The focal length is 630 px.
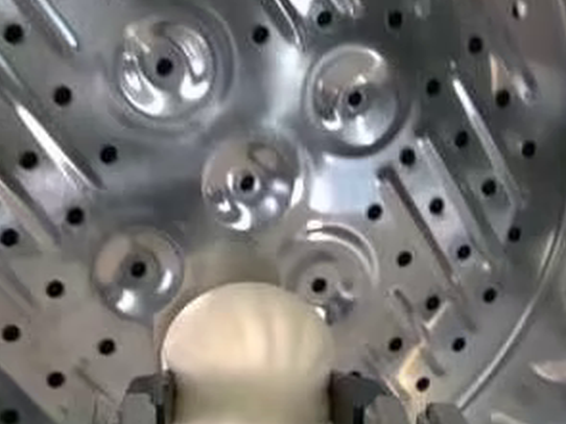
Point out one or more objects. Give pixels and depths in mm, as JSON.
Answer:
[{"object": "perforated floor", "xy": [235, 190], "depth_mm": 232}]

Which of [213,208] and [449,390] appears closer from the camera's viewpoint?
[213,208]

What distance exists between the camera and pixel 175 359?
221 millimetres

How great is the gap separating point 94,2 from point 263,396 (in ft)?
0.472

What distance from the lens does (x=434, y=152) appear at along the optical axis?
25.4cm

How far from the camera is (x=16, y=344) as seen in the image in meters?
0.219

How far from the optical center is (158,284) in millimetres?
231

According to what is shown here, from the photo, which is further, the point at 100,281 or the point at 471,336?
the point at 471,336

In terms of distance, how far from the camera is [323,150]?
0.784 feet

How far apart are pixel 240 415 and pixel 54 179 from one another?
10.4 centimetres

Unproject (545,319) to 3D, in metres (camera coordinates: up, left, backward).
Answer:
(-0.045, -0.108, -0.270)

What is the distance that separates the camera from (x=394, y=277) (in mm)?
258

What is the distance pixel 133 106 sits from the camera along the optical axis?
0.215 m

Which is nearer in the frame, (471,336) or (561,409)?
(561,409)

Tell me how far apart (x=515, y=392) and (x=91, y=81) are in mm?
203

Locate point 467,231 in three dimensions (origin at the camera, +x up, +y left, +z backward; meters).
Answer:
(-0.008, -0.075, -0.266)

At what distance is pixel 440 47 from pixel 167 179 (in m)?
0.114

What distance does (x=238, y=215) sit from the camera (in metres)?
0.234
